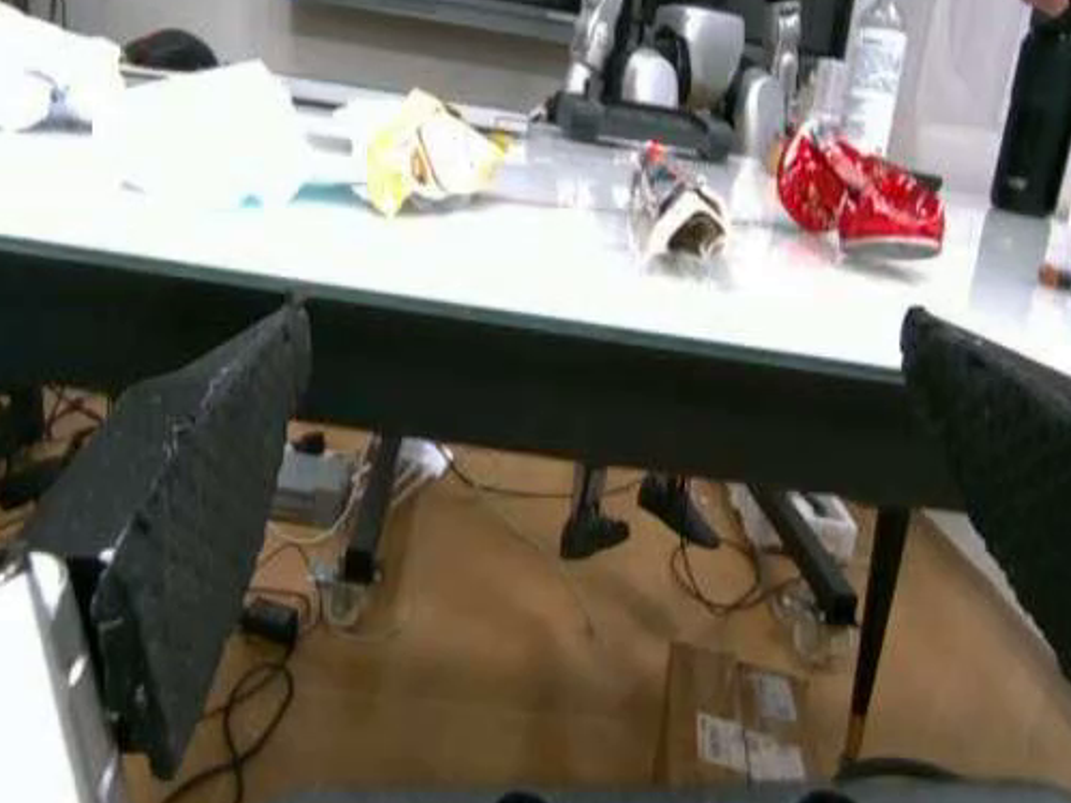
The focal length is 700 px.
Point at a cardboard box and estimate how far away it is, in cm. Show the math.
Pixel: (732, 713)
Edges: (664, 713), (806, 732)
Size in the image = √((806 − 664)² + (732 − 713)²) = 143 px
Actual size ≈ 21.0 cm
Distance from the camera = focal length × actual size / size in the image = 700 × 21.0 / 143 = 102.8 cm
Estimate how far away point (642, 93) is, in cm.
111.8
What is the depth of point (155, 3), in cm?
255.7
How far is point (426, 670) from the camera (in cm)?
131.9
